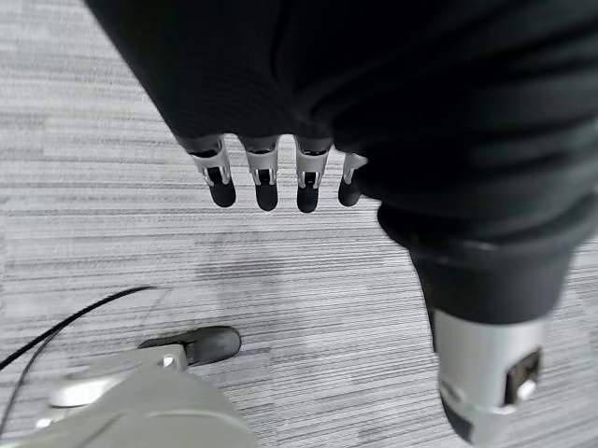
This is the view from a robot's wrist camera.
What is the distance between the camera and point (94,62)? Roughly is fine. 598 mm
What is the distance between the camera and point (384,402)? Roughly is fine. 640 mm
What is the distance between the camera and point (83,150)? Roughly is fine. 570 mm
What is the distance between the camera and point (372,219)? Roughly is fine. 700 mm
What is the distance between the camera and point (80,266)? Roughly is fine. 540 mm
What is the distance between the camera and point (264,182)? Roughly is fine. 187 mm
